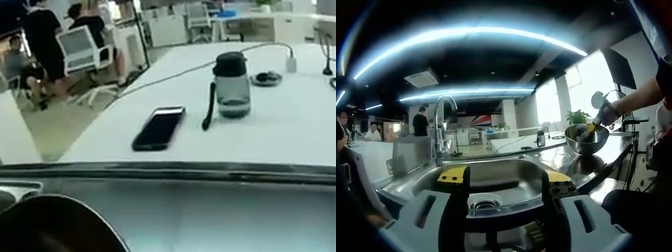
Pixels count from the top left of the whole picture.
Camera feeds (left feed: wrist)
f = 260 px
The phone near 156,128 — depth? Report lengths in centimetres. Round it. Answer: About 54 centimetres.
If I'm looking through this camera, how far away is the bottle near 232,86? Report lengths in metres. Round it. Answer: About 0.52 metres.
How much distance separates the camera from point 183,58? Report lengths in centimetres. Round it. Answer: About 109 centimetres.
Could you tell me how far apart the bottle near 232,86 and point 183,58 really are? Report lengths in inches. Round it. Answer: About 24 inches.
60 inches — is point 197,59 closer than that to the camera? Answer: Yes.
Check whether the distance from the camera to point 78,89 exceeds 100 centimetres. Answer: Yes.
